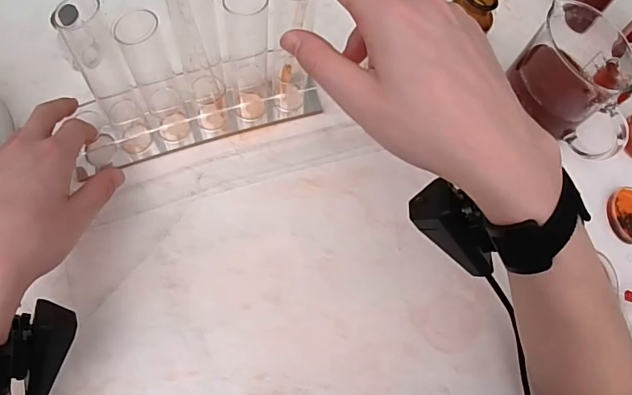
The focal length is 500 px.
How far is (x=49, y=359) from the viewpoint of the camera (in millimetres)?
288

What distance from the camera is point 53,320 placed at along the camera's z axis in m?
0.29

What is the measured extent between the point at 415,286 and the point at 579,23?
0.40 meters

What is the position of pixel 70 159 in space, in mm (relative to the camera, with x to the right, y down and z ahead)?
(-168, -32, 313)

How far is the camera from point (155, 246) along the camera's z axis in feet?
1.30

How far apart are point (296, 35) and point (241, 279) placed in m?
0.20

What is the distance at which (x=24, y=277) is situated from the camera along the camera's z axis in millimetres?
253

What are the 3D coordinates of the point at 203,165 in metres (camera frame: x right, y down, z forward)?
(-0.098, -0.030, 0.427)

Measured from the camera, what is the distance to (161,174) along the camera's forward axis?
42.0cm

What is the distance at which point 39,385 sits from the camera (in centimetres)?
28.5

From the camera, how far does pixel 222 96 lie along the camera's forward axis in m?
0.41

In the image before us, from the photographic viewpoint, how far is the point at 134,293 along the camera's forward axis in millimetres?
381

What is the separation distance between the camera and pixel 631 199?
450mm

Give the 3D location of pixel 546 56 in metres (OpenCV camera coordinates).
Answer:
(0.205, -0.135, 0.402)
